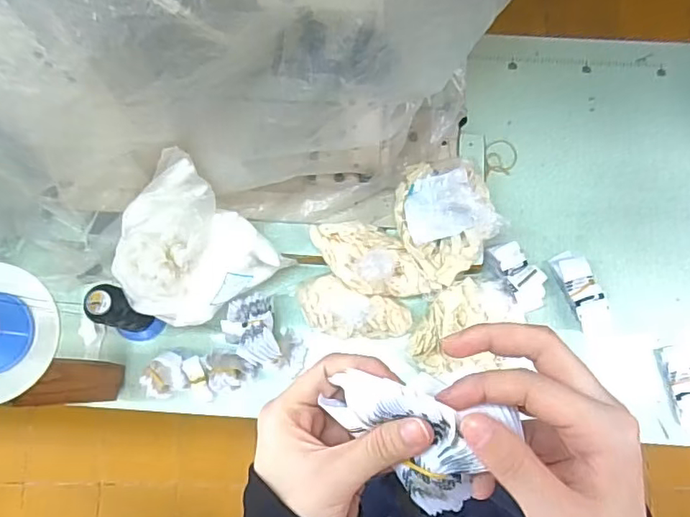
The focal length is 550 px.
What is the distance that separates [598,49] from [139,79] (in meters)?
0.60

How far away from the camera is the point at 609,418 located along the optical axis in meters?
0.22

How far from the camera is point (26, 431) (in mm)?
1375

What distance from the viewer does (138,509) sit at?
4.358 ft

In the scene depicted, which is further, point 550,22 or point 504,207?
point 550,22

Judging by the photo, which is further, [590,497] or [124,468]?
[124,468]

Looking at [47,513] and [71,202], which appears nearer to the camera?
[71,202]

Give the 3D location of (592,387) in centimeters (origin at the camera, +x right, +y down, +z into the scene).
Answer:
(11.3, 5.9, 24.3)

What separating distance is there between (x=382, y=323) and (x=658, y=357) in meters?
0.34

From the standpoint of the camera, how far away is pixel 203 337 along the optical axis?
685 mm

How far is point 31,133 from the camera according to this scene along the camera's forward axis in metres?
0.50

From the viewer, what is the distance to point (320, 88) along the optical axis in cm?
46.2

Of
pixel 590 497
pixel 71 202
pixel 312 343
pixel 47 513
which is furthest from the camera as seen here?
pixel 47 513

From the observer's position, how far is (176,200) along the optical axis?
0.62 meters

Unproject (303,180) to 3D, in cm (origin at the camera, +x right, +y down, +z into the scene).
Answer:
(-5.2, -9.8, 71.1)

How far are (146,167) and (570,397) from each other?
554 mm

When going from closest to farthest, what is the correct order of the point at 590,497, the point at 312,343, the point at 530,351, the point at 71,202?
the point at 590,497 → the point at 530,351 → the point at 71,202 → the point at 312,343

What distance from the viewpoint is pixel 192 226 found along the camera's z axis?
0.59 metres

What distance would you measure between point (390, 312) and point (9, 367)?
1.279ft

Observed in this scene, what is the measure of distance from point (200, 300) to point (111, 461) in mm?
951

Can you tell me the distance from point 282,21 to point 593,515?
15.56 inches

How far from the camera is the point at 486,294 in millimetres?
648

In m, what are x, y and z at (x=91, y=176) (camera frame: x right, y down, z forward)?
(-0.265, -0.084, 0.599)
